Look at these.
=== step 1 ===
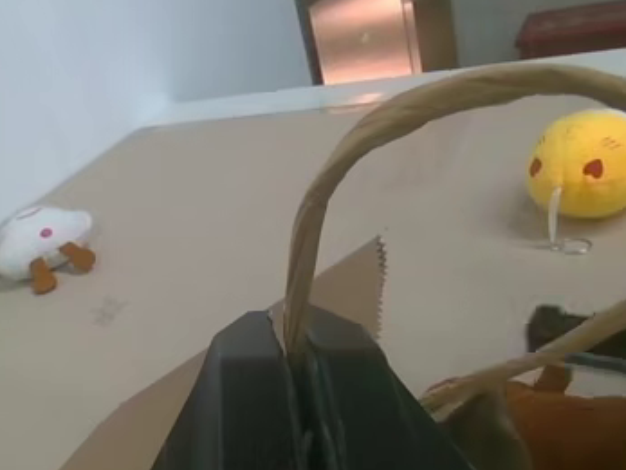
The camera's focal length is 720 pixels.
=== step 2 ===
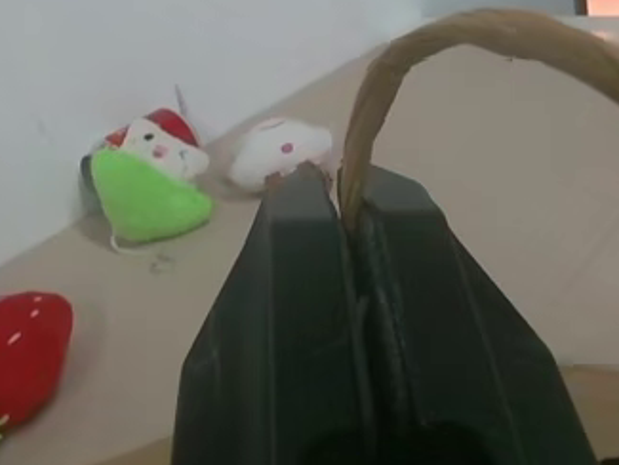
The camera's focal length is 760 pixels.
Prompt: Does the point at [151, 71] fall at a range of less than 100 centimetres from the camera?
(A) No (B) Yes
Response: B

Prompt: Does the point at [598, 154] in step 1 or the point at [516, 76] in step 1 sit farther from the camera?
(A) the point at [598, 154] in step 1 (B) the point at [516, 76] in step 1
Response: A

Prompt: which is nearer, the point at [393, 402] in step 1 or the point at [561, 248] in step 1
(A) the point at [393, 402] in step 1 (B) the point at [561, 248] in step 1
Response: A

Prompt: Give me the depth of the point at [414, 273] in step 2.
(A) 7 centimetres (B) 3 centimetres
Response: A

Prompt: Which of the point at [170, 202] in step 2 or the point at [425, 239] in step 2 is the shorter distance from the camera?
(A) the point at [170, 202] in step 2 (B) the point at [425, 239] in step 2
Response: B

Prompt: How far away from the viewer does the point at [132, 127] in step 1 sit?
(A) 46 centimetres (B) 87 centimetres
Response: B

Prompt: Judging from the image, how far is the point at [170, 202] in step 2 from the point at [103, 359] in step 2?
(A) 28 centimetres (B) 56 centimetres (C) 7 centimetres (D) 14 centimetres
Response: D

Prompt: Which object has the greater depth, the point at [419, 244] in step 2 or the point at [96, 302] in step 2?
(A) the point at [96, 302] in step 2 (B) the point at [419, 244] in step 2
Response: A

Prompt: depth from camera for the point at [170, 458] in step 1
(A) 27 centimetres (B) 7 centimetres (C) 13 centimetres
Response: B

